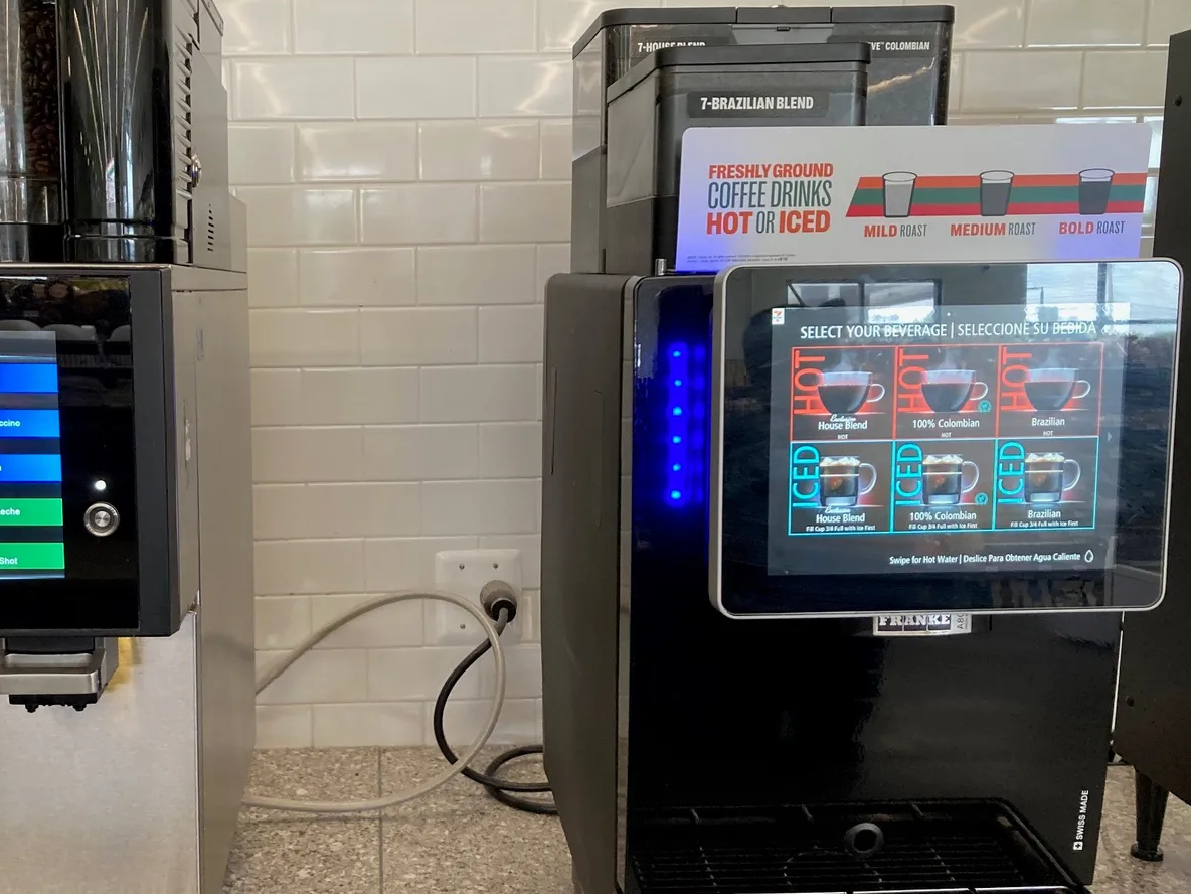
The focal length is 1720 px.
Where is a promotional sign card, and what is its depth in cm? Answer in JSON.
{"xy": [910, 194], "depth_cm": 105.2}
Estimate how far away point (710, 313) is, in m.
1.036
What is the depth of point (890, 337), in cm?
100.3
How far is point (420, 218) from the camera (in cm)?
168.3
